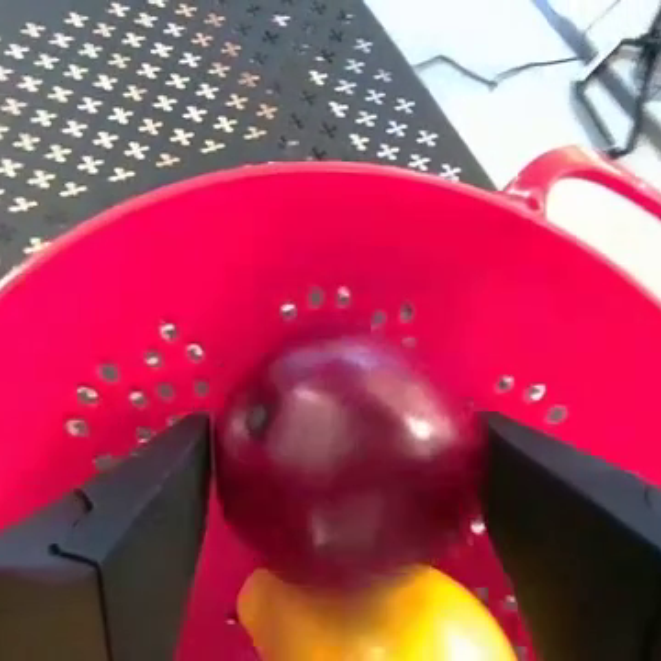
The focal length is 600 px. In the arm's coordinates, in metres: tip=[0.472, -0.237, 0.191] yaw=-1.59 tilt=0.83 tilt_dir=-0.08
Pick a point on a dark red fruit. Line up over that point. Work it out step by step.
Dark red fruit: pixel (351, 461)
Going straight down, the gripper lands at: (354, 434)
Gap right in the picture ≈ -0.003 m
Gap up in the picture ≈ -0.007 m
Picture right, in the arm's axes = (cos(yaw), sin(yaw)) = (cos(-1.59), sin(-1.59)) = (-0.019, -1.000)
Picture up, in the arm's axes = (-sin(yaw), cos(yaw)) = (1.000, -0.019)
Move = gap right · picture right + gap up · picture up = -0.003 · (-0.019, -1.000) + (-0.007) · (1.000, -0.019) = (-0.007, 0.003) m
Goal = tip + move = (0.472, -0.237) + (-0.007, 0.003) = (0.465, -0.234) m
Length of the move = √((-0.007)² + 0.003²) = 0.008 m
Lined up before the move (within 0.02 m)? 0.008 < 0.02, so yes
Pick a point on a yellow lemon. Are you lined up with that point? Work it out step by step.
Yellow lemon: pixel (366, 621)
Going straight down, the gripper lands at: (354, 434)
Gap right in the picture ≈ 0.004 m
Gap up in the picture ≈ -0.030 m
Picture right, in the arm's axes = (cos(yaw), sin(yaw)) = (cos(-1.59), sin(-1.59)) = (-0.019, -1.000)
Picture up, in the arm's axes = (-sin(yaw), cos(yaw)) = (1.000, -0.019)
Move = gap right · picture right + gap up · picture up = 0.004 · (-0.019, -1.000) + (-0.030) · (1.000, -0.019) = (-0.030, -0.003) m
Goal = tip + move = (0.472, -0.237) + (-0.030, -0.003) = (0.442, -0.240) m
Length of the move = √((-0.030)² + (-0.003)²) = 0.030 m
Lined up (within 0.02 m)? 0.030 ≥ 0.02, so no
